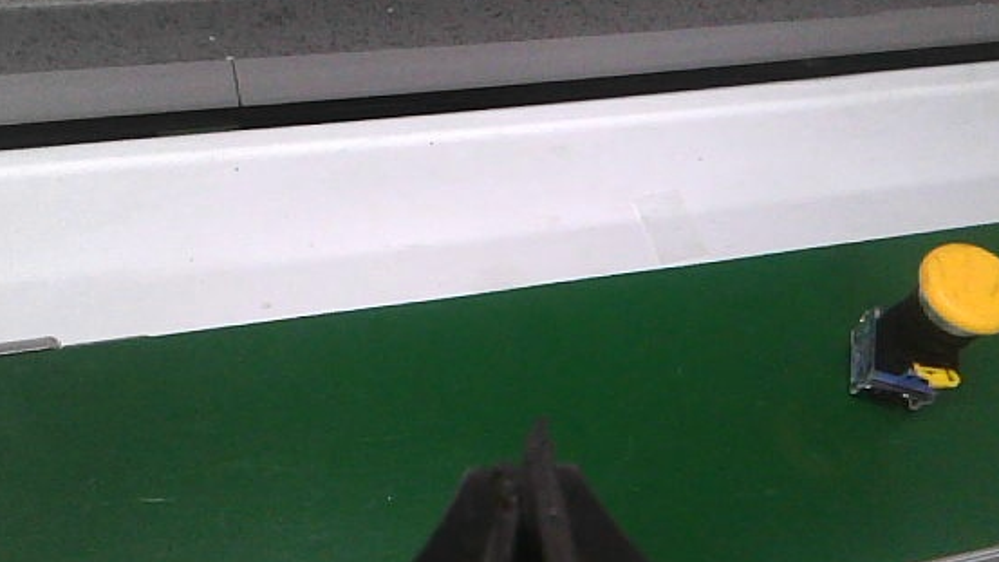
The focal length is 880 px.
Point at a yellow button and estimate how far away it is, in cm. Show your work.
Pixel: (972, 291)
Endpoints: (971, 246), (971, 333)
Size in the image = 333 - 246 = 87 px
Physical size: about 3.5 cm
Distance = focal length * physical size / size in the image = 880 * 3.5 / 87 = 35.4 cm
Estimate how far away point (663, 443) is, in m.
0.360
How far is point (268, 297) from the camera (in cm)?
44.4
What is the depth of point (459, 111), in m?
0.528
